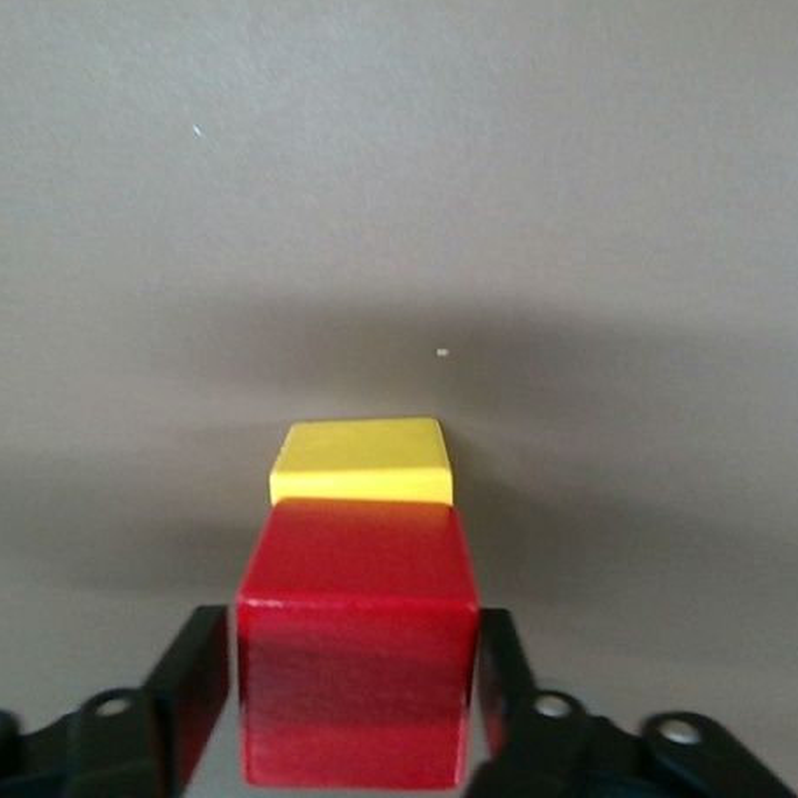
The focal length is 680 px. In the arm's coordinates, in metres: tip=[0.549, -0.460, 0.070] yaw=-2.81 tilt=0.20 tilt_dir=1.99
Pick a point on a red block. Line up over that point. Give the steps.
Red block: at (356, 665)
Spot straight below the gripper: (352, 641)
Offset right in the image: about 0.002 m
Offset up in the image: about 0.015 m, after correcting for the viewing angle (in raw pixels, the point is below the landing spot)
Image right, in the arm's axes = (cos(yaw), sin(yaw)) = (cos(-2.81), sin(-2.81)) = (-0.946, -0.326)
Image up, in the arm's axes = (-sin(yaw), cos(yaw)) = (0.326, -0.946)
Move = offset right * image right + offset up * image up = 0.002 * (-0.946, -0.326) + 0.015 * (0.326, -0.946) = (0.003, -0.015) m
New position = tip + move = (0.549, -0.460) + (0.003, -0.015) = (0.552, -0.475) m
Distance to move = sqrt(0.003^2 + (-0.015)^2) = 0.015 m
Lined up before moving (within 0.02 m)? 0.015 < 0.02, so yes
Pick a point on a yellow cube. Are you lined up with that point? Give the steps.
Yellow cube: at (363, 462)
Spot straight below the gripper: (352, 641)
Offset right in the image: about 0.003 m
Offset up in the image: about 0.033 m
Image right, in the arm's axes = (cos(yaw), sin(yaw)) = (cos(-2.81), sin(-2.81)) = (-0.946, -0.326)
Image up, in the arm's axes = (-sin(yaw), cos(yaw)) = (0.326, -0.946)
Move = offset right * image right + offset up * image up = 0.003 * (-0.946, -0.326) + 0.033 * (0.326, -0.946) = (0.008, -0.032) m
New position = tip + move = (0.549, -0.460) + (0.008, -0.032) = (0.557, -0.492) m
Distance to move = sqrt(0.008^2 + (-0.032)^2) = 0.033 m
Lined up (within 0.02 m)? 0.033 >= 0.02, so no
